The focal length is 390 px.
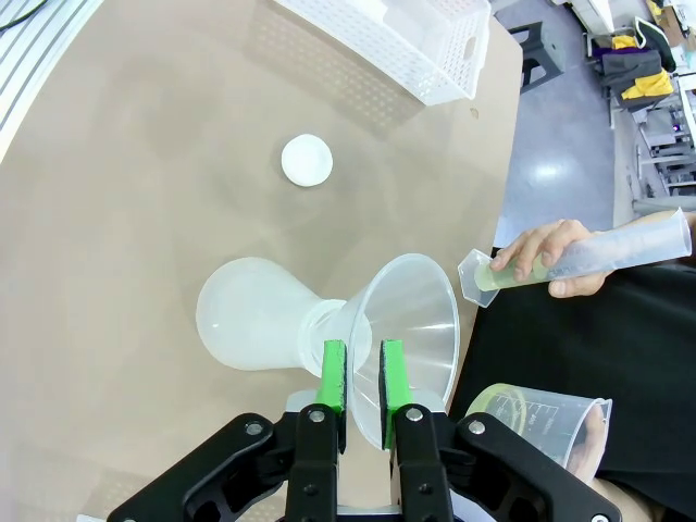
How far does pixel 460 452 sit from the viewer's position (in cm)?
9.8

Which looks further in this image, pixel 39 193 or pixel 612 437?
pixel 612 437

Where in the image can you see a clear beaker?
(535,418)

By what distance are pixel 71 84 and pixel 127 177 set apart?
112 millimetres

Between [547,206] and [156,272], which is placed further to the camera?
[547,206]

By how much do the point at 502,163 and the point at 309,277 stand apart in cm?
38.4

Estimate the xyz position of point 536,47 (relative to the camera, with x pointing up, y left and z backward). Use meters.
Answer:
(1.172, -0.996, -1.696)

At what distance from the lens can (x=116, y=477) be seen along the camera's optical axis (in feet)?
0.93

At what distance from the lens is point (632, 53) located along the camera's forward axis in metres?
2.24

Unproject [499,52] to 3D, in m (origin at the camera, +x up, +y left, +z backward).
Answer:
(0.388, -0.272, -0.602)

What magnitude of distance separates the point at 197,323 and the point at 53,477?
0.21m

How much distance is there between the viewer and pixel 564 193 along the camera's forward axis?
8.184ft

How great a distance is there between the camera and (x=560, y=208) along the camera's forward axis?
243.7 cm

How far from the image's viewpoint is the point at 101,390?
286 millimetres

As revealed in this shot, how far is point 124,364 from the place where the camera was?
0.30 m

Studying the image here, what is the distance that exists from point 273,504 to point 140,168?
1.204 ft

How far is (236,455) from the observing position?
3.58 inches

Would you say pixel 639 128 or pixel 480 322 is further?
pixel 639 128
